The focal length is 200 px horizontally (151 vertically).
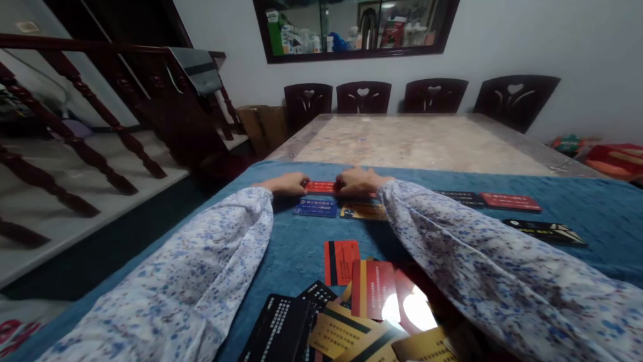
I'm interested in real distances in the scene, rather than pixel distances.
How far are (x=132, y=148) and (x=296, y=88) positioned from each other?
126.2 cm

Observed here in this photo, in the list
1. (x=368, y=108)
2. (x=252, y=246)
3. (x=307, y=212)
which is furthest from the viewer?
(x=368, y=108)

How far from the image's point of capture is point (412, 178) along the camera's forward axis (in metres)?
0.506

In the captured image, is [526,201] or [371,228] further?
[526,201]

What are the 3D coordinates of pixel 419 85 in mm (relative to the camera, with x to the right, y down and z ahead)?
(734, -950, 1529)

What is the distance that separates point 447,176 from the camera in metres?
0.518

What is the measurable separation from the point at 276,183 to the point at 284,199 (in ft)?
0.259

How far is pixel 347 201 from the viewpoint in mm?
418

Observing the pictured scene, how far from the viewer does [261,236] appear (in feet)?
0.927

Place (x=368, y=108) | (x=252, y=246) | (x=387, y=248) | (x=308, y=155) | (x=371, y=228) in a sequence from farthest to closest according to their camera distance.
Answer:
(x=368, y=108) > (x=308, y=155) > (x=371, y=228) > (x=387, y=248) > (x=252, y=246)

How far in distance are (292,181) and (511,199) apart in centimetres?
45.0

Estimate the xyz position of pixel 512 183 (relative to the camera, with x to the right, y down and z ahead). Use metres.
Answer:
(0.457, 0.010, 0.479)

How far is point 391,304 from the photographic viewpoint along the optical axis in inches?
9.22

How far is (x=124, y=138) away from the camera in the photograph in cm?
104.7

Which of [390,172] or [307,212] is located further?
[390,172]

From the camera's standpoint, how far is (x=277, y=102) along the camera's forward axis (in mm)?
1852

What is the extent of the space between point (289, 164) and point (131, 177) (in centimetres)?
154.9

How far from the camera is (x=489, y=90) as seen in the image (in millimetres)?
1425

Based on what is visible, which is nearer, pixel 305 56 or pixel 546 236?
pixel 546 236

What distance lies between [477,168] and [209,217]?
0.665m

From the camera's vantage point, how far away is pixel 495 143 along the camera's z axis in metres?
0.734

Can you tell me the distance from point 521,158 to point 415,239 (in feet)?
2.079

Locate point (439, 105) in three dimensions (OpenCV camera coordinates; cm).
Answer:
(89.4, -75.5, 154.0)
